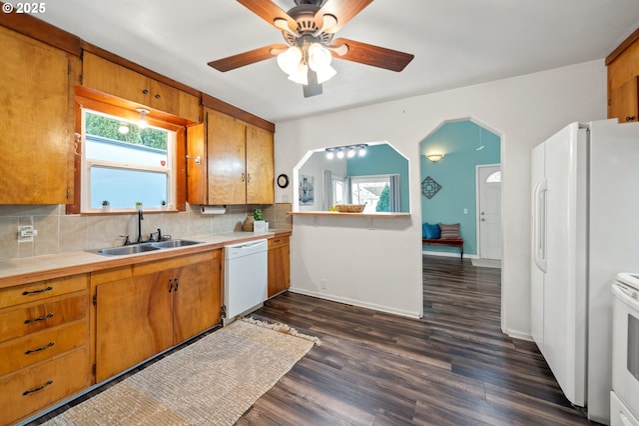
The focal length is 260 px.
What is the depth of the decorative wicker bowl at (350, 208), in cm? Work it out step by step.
Edges: (334, 208), (365, 208)
Real size ≈ 39.1 cm
Size in the image = 365 - 334 = 31 px
Distance from the camera = focal length · real size / size in the image = 260 · 39.1 / 31 = 327.9 cm
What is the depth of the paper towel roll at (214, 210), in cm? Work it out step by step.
Edges: (200, 210), (226, 210)
Real size ≈ 32.9 cm
Size in the image = 226 - 200 = 26 px
Distance from the camera = focal length · real size / size in the image = 260 · 32.9 / 26 = 329.0 cm
